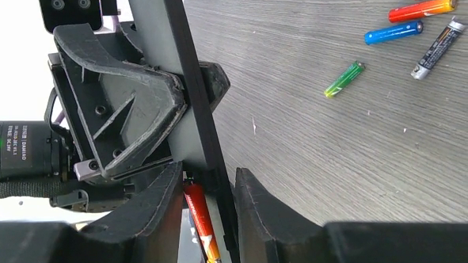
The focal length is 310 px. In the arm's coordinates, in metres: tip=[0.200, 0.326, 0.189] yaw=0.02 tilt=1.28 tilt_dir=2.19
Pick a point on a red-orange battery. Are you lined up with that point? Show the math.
Red-orange battery: at (194, 192)
Where the gripper would land, going straight down: (416, 164)
Gap right in the image ≈ 0.000 m
Gap up in the image ≈ -0.010 m
Image right, in the arm's axes = (cos(yaw), sin(yaw)) = (cos(0.02), sin(0.02)) = (1.000, 0.020)
Image up, in the arm's axes = (-sin(yaw), cos(yaw)) = (-0.020, 1.000)
Move = gap right * image right + gap up * image up = 0.000 * (1.000, 0.020) + (-0.010) * (-0.020, 1.000) = (0.000, -0.010) m
Goal = tip + move = (0.200, 0.326) + (0.000, -0.010) = (0.200, 0.316) m
Distance to move = sqrt(0.000^2 + (-0.010)^2) = 0.010 m
Lined up (within 0.02 m)? 0.010 < 0.02, so yes
